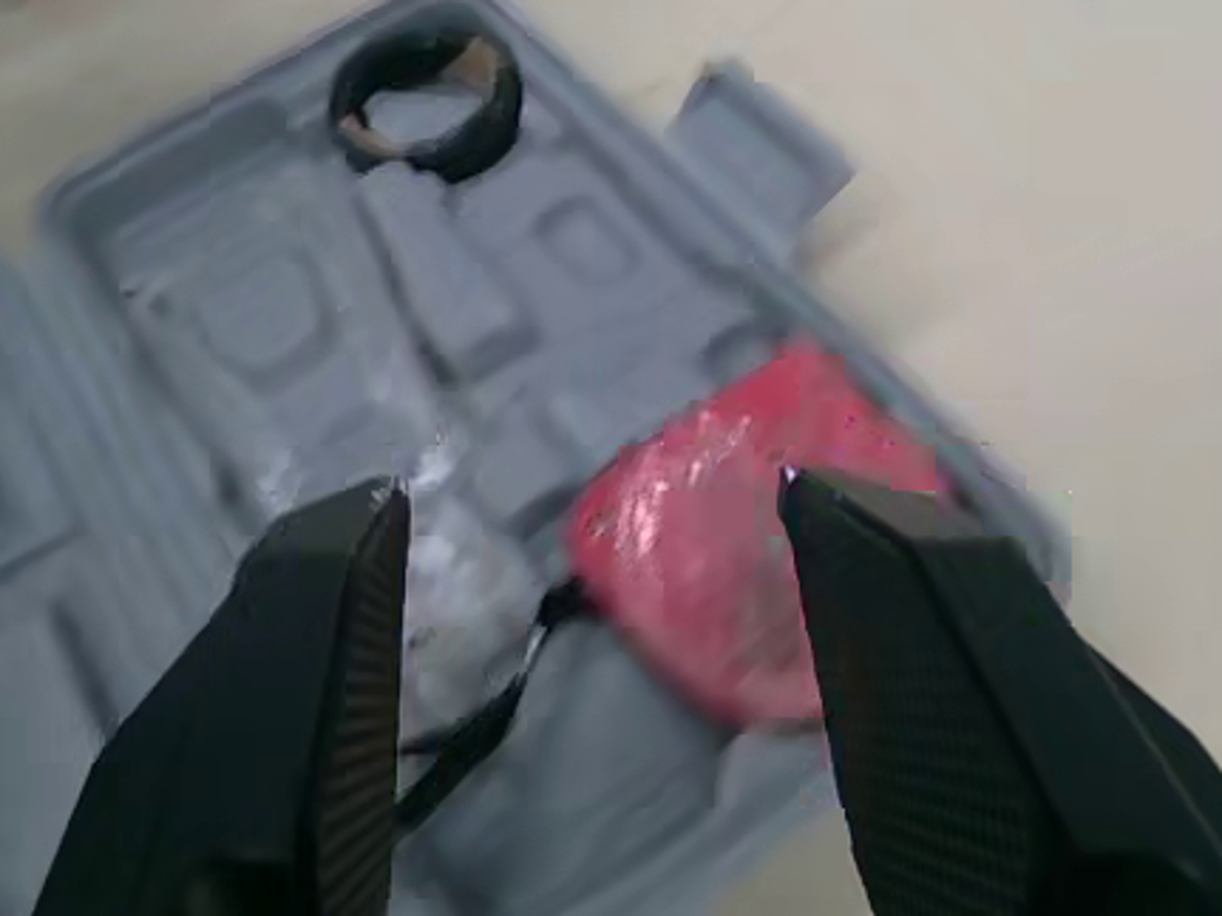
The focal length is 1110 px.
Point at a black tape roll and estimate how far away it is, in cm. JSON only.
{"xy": [404, 60], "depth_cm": 26.5}
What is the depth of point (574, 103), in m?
0.24
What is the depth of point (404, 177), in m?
0.24
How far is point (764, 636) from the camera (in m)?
0.17
